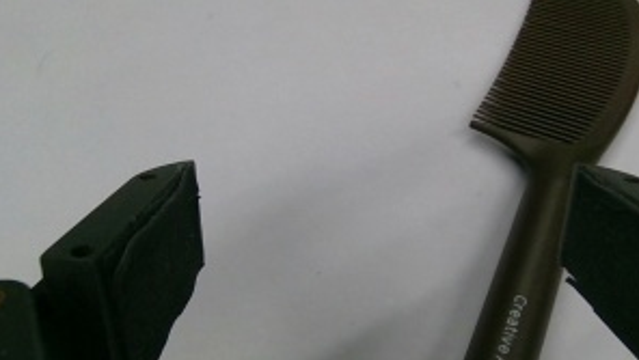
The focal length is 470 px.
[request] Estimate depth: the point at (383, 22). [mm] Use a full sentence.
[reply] The image puts the point at (383, 22) at a depth of 206 millimetres.
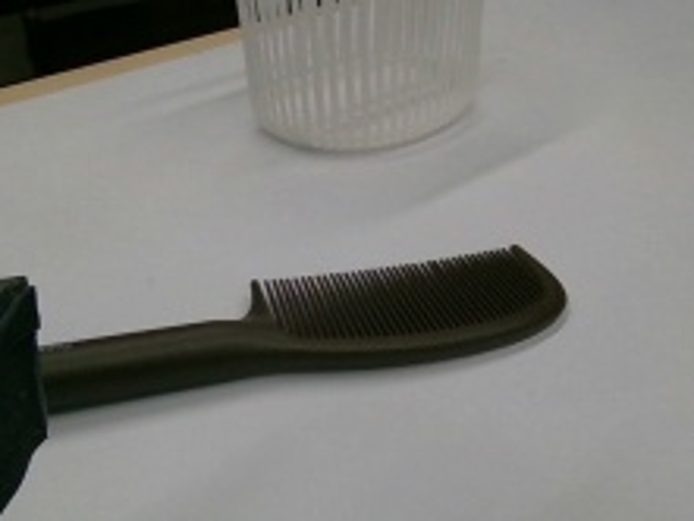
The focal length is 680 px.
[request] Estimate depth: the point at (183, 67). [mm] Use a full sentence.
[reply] The image puts the point at (183, 67) at a depth of 466 millimetres.
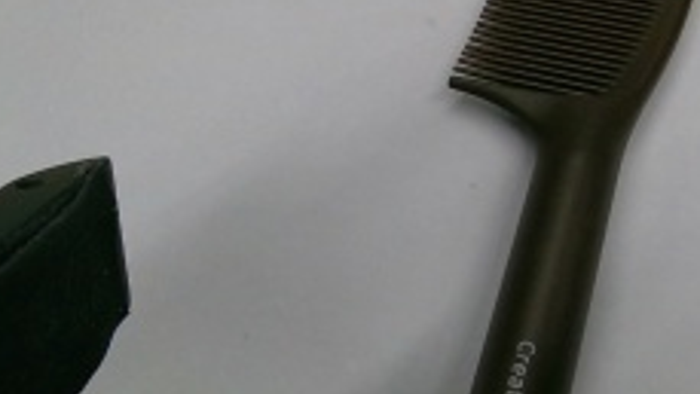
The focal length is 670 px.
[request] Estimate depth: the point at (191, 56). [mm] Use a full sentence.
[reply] The image puts the point at (191, 56) at a depth of 184 millimetres.
